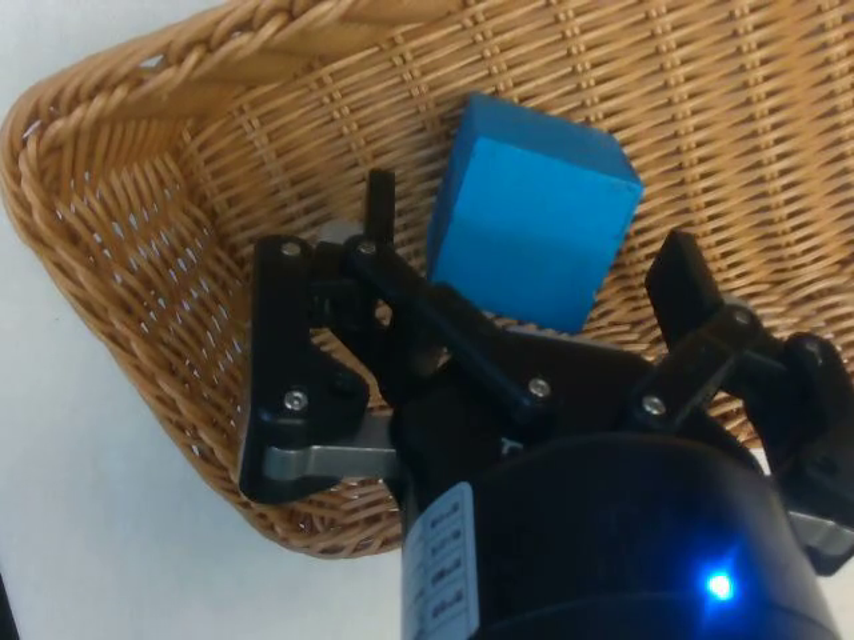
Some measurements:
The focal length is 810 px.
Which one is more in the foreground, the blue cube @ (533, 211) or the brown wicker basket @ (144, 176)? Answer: The blue cube.
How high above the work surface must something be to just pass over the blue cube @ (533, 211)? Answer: It reaches 6.9 centimetres.
